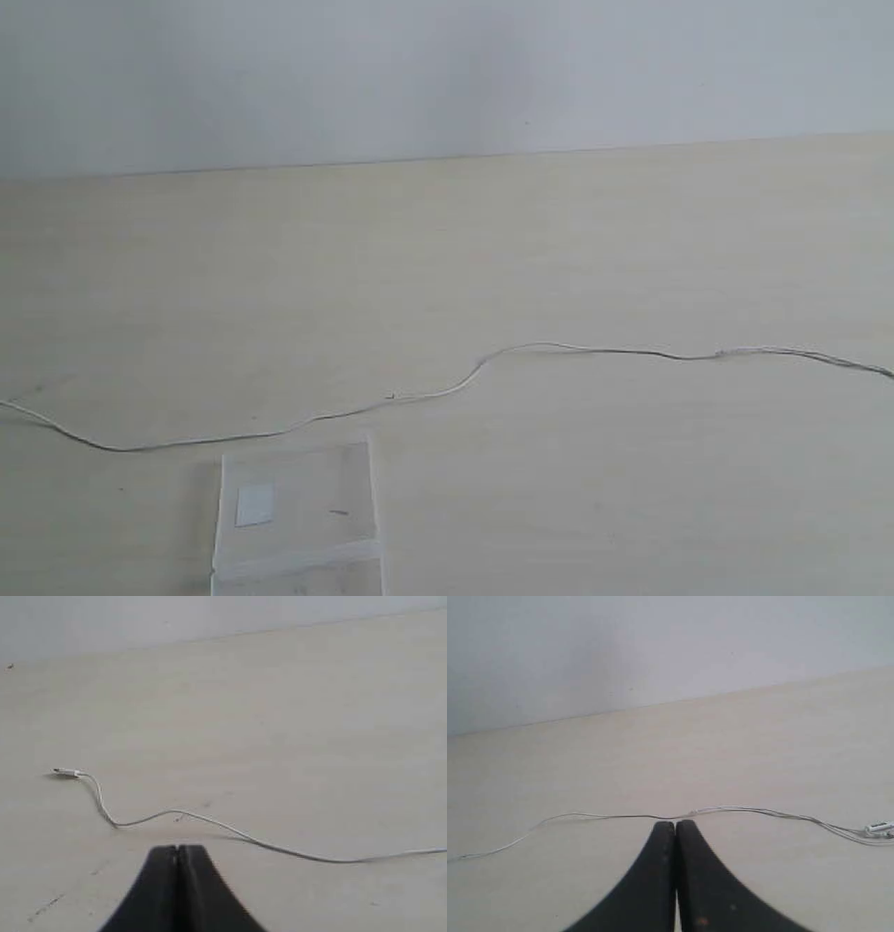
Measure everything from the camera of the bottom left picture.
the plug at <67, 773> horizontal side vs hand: Left.
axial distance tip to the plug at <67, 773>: 12.9 inches.
